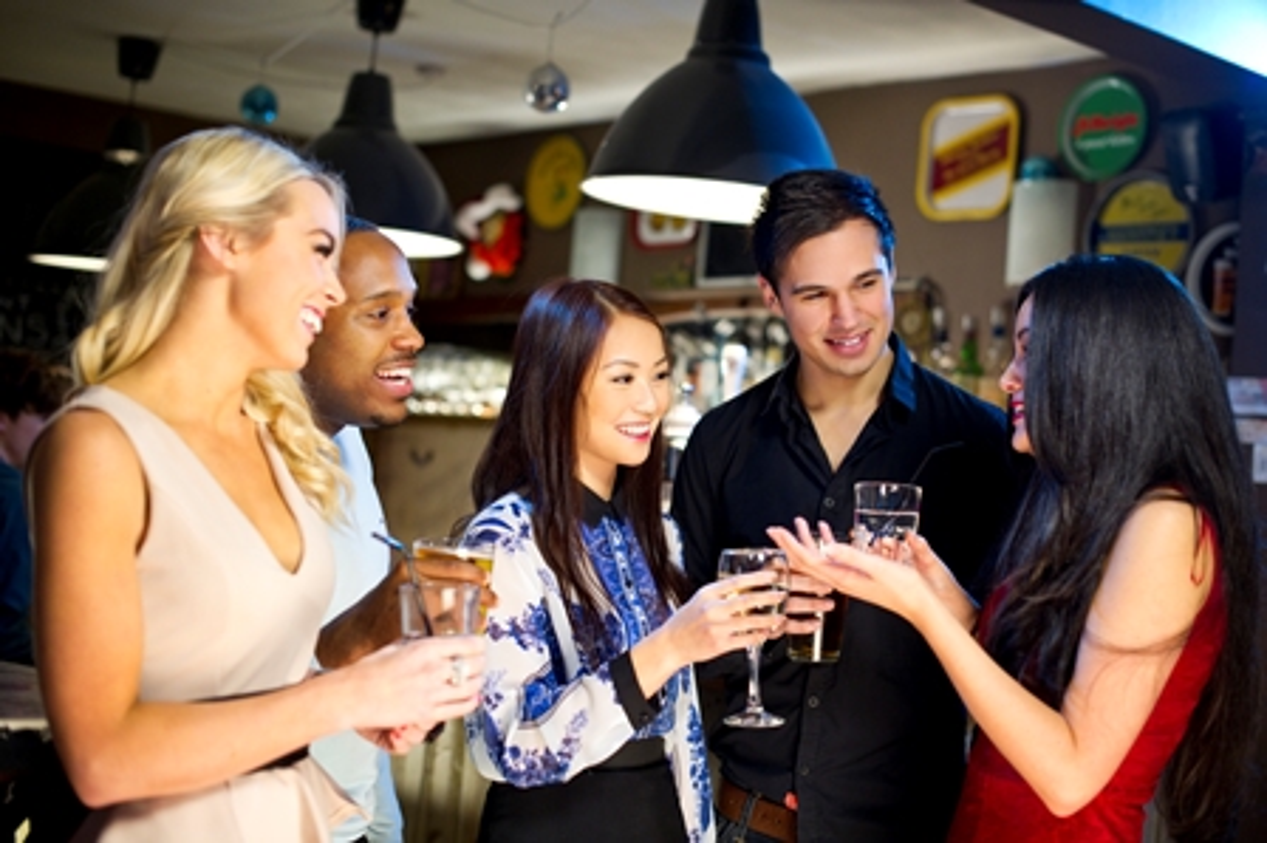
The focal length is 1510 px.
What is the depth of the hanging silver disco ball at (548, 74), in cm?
591.0
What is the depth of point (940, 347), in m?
7.006
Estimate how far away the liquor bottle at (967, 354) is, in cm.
684.4
